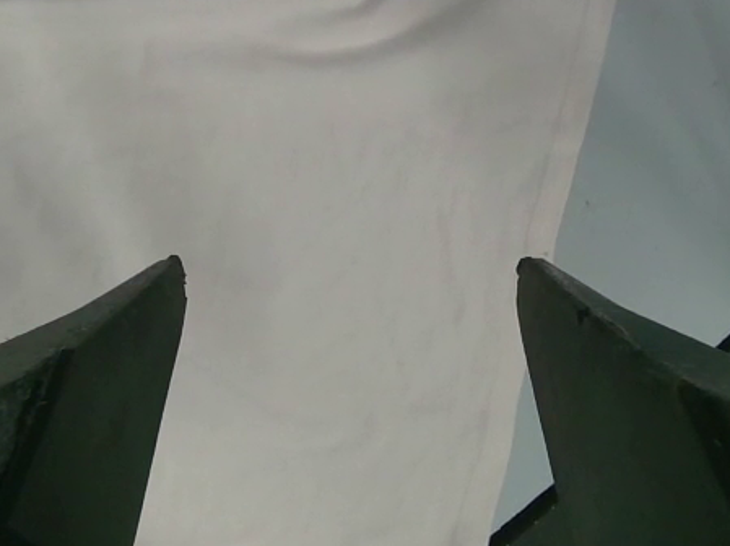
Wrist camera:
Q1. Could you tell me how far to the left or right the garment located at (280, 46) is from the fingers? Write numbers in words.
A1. Left by four centimetres

